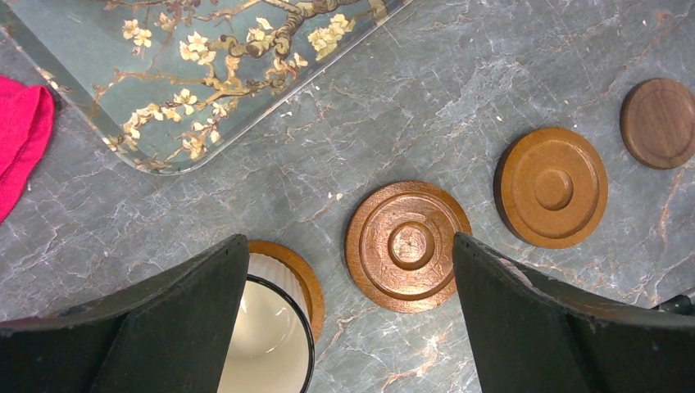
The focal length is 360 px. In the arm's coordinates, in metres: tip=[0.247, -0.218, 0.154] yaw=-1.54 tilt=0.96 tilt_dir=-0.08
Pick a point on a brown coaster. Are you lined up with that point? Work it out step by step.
Brown coaster: at (409, 219)
Spot straight below the gripper: (322, 232)
Error right in the picture ≈ 0.071 m
Error up in the picture ≈ 0.010 m
Picture right, in the arm's axes = (cos(yaw), sin(yaw)) = (cos(-1.54), sin(-1.54)) = (0.031, -1.000)
Picture up, in the arm's axes = (-sin(yaw), cos(yaw)) = (1.000, 0.031)
Move = error right · picture right + error up · picture up = 0.071 · (0.031, -1.000) + 0.010 · (1.000, 0.031) = (0.012, -0.071) m
New position = tip + move = (0.247, -0.218) + (0.012, -0.071) = (0.259, -0.289) m
Distance to move = √(0.012² + (-0.071)²) = 0.072 m
Lined up (within 0.02 m)? 0.072 ≥ 0.02, so no
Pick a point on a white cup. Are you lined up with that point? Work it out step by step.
White cup: at (269, 363)
Spot straight below the gripper: (322, 232)
Error right in the picture ≈ -0.041 m
Error up in the picture ≈ -0.091 m
Picture right, in the arm's axes = (cos(yaw), sin(yaw)) = (cos(-1.54), sin(-1.54)) = (0.031, -1.000)
Picture up, in the arm's axes = (-sin(yaw), cos(yaw)) = (1.000, 0.031)
Move = error right · picture right + error up · picture up = -0.041 · (0.031, -1.000) + (-0.091) · (1.000, 0.031) = (-0.092, 0.038) m
New position = tip + move = (0.247, -0.218) + (-0.092, 0.038) = (0.155, -0.180) m
Distance to move = √((-0.092)² + 0.038²) = 0.100 m
Lined up (within 0.02 m)? 0.100 ≥ 0.02, so no
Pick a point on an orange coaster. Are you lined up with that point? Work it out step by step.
Orange coaster: at (551, 179)
Spot straight below the gripper: (322, 232)
Error right in the picture ≈ 0.206 m
Error up in the picture ≈ 0.045 m
Picture right, in the arm's axes = (cos(yaw), sin(yaw)) = (cos(-1.54), sin(-1.54)) = (0.031, -1.000)
Picture up, in the arm's axes = (-sin(yaw), cos(yaw)) = (1.000, 0.031)
Move = error right · picture right + error up · picture up = 0.206 · (0.031, -1.000) + 0.045 · (1.000, 0.031) = (0.051, -0.205) m
New position = tip + move = (0.247, -0.218) + (0.051, -0.205) = (0.298, -0.423) m
Distance to move = √(0.051² + (-0.205)²) = 0.211 m
Lined up (within 0.02 m)? 0.211 ≥ 0.02, so no
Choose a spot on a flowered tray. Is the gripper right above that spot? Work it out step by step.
Flowered tray: at (174, 70)
Spot straight below the gripper: (322, 232)
Error right in the picture ≈ -0.114 m
Error up in the picture ≈ 0.127 m
Picture right, in the arm's axes = (cos(yaw), sin(yaw)) = (cos(-1.54), sin(-1.54)) = (0.031, -1.000)
Picture up, in the arm's axes = (-sin(yaw), cos(yaw)) = (1.000, 0.031)
Move = error right · picture right + error up · picture up = -0.114 · (0.031, -1.000) + 0.127 · (1.000, 0.031) = (0.123, 0.118) m
New position = tip + move = (0.247, -0.218) + (0.123, 0.118) = (0.370, -0.100) m
Distance to move = √(0.123² + 0.118²) = 0.170 m
Lined up (within 0.02 m)? 0.170 ≥ 0.02, so no
